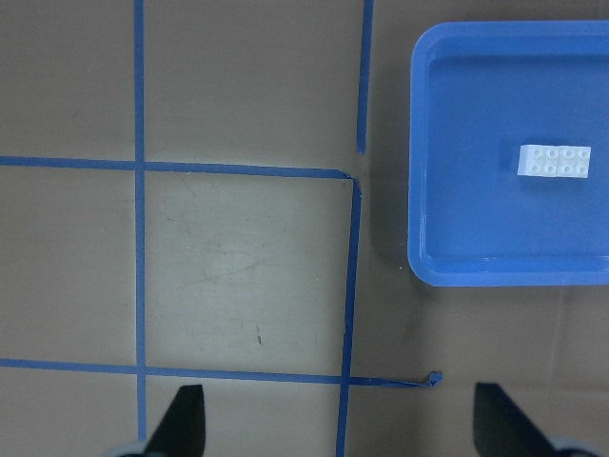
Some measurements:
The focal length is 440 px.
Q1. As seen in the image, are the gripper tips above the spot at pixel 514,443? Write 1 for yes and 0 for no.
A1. 1

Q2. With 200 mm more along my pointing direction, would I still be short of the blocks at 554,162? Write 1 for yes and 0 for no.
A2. 1

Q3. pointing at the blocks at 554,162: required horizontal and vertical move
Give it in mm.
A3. right: 242 mm, then up: 96 mm

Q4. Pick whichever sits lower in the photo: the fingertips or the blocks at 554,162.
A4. the fingertips

